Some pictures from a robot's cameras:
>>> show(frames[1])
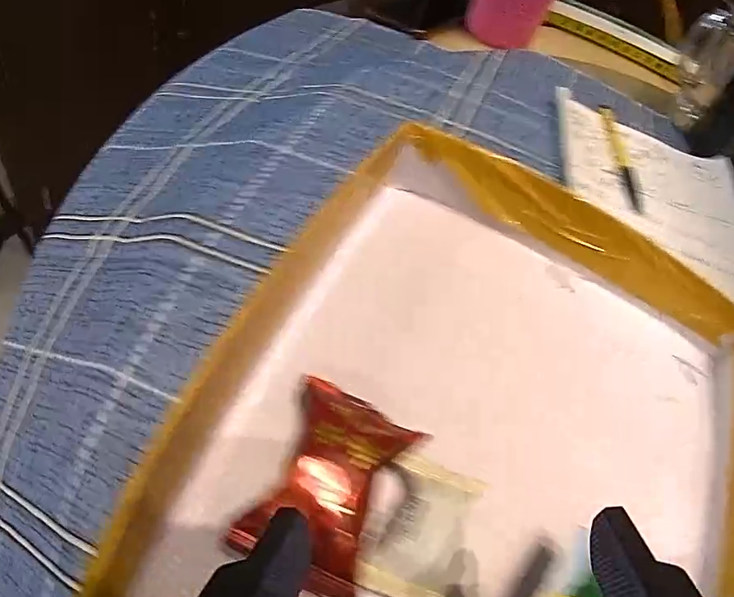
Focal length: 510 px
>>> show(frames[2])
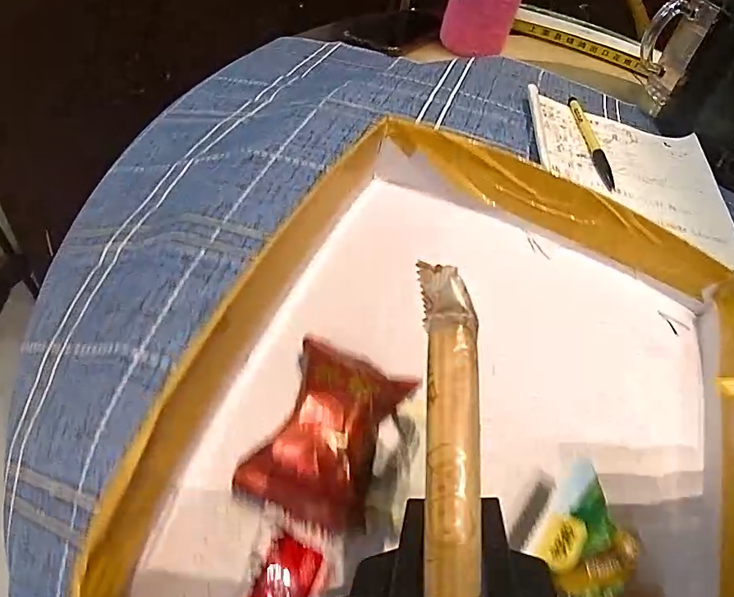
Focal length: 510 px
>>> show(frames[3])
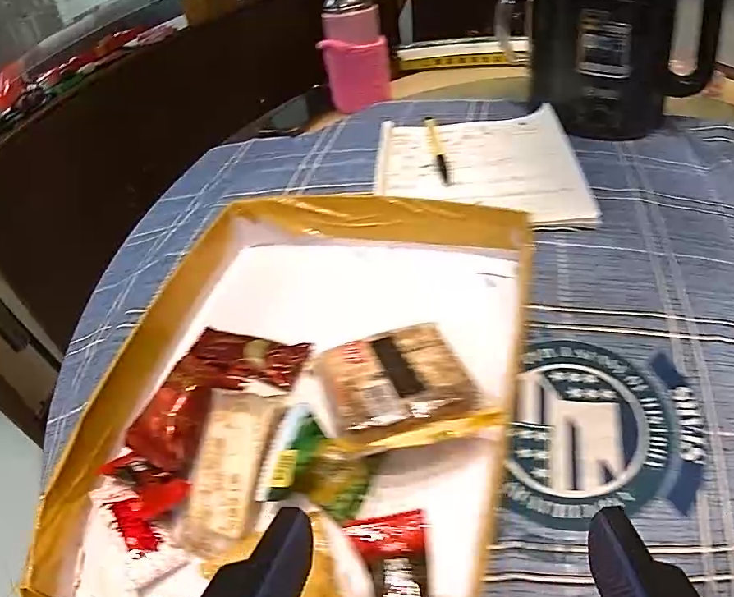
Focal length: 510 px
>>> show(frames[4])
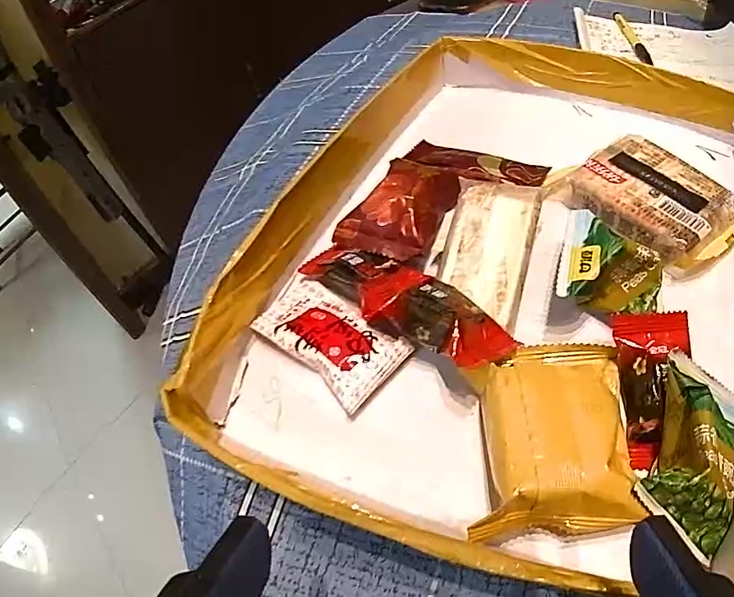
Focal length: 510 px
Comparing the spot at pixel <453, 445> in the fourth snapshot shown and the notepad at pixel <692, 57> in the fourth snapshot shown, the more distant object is the notepad at pixel <692, 57> in the fourth snapshot shown.
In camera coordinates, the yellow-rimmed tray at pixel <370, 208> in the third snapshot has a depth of 35.4cm.
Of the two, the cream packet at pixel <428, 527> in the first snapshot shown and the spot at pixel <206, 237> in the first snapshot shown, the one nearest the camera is the cream packet at pixel <428, 527> in the first snapshot shown.
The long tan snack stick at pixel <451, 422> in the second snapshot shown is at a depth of 8.6cm.
